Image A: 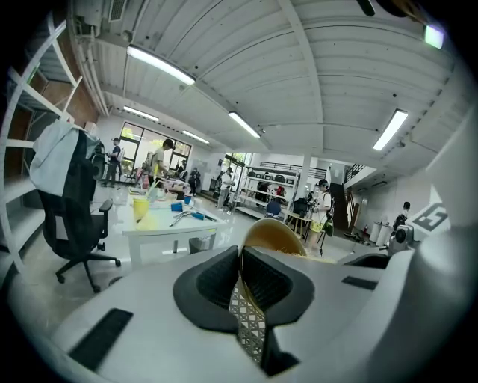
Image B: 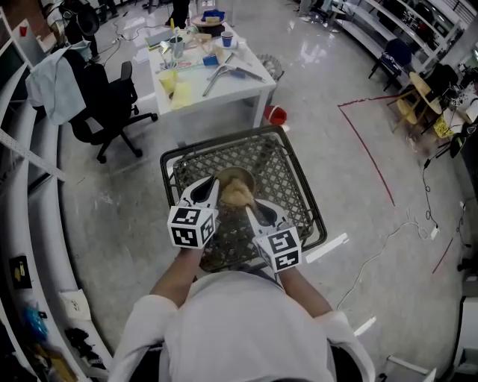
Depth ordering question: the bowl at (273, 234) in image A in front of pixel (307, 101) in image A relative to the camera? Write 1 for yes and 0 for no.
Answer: 1
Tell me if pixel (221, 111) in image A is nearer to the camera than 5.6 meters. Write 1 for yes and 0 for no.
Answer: 1
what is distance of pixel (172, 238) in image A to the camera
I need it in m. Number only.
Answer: 0.5
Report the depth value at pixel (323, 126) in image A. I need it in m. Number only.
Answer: 2.1
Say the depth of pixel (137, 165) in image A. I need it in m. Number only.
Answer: 3.7
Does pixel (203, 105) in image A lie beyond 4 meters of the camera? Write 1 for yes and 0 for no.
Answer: 0
